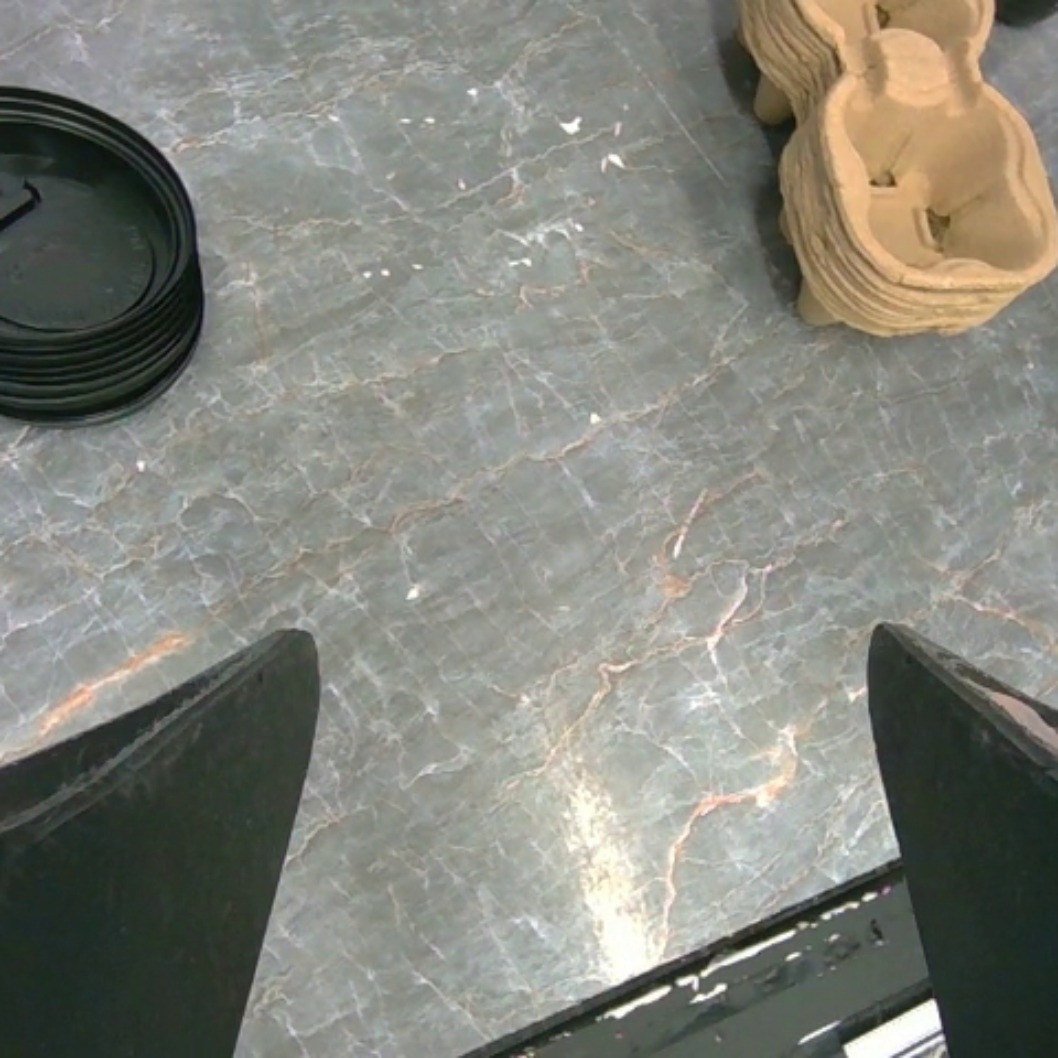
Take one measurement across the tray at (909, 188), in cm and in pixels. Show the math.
Real size ≈ 11.3 cm
Edge pixels: (779, 181), (1029, 129)
Size in pixels = √((1029 − 779)² + (181 − 129)²) = 255 px
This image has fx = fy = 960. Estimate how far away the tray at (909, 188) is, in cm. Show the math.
Depth = focal length × real size / size in pixels = 960 × 11.3 / 255 = 42.5 cm
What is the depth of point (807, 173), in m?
0.390
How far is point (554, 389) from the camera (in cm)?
40.1
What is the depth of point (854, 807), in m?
0.398
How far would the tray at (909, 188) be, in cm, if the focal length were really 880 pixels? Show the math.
Depth = focal length × real size / size in pixels = 880 × 11.3 / 255 = 39.0 cm
